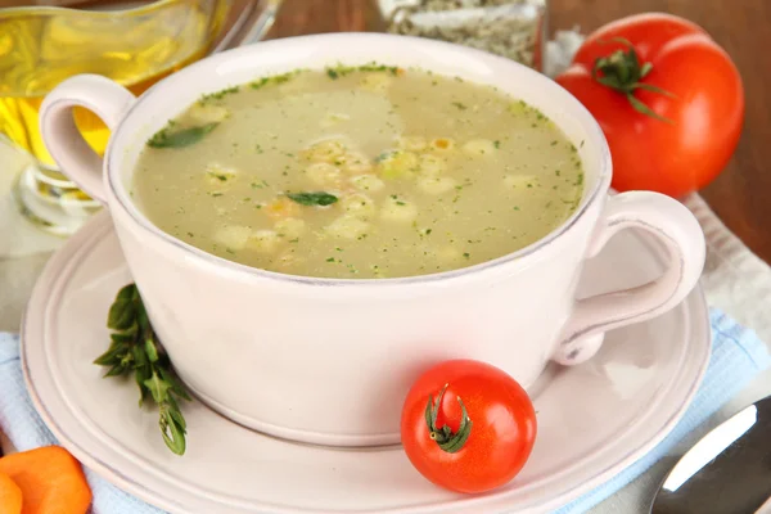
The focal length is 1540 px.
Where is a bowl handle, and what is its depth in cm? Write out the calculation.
Pixel: (644, 294)
Opposite edges: (572, 364), (682, 204)
Size in pixels = sqrt((682 - 572)^2 + (364 - 204)^2) = 194 px
Real size: about 4.6 cm
Depth = focal length * real size / size in pixels = 1540 * 4.6 / 194 = 36.5 cm
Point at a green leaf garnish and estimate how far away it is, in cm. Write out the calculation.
Pixel: (145, 364)
Opposite edges: (116, 297), (184, 451)
Size in pixels = sqrt((184 - 116)^2 + (451 - 297)^2) = 168 px
Real size: about 4.2 cm
Depth = focal length * real size / size in pixels = 1540 * 4.2 / 168 = 38.5 cm
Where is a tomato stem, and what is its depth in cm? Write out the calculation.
Pixel: (627, 76)
Opposite edges: (603, 41), (670, 122)
Size in pixels = sqrt((670 - 603)^2 + (122 - 41)^2) = 105 px
Real size: about 3.4 cm
Depth = focal length * real size / size in pixels = 1540 * 3.4 / 105 = 49.9 cm
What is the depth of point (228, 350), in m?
0.359
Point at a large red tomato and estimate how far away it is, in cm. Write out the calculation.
Pixel: (659, 100)
Opposite edges: (609, 23), (711, 180)
Size in pixels = sqrt((711 - 609)^2 + (180 - 23)^2) = 187 px
Real size: about 6.1 cm
Depth = focal length * real size / size in pixels = 1540 * 6.1 / 187 = 50.2 cm
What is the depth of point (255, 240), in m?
0.366
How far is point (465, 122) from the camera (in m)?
0.415
